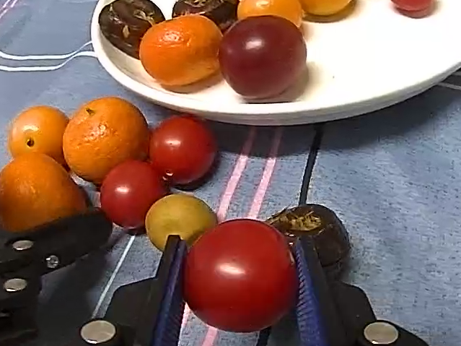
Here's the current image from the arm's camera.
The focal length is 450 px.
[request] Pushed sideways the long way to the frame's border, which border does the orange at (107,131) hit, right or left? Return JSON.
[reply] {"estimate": "right"}
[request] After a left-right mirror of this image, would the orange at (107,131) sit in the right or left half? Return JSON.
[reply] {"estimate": "right"}
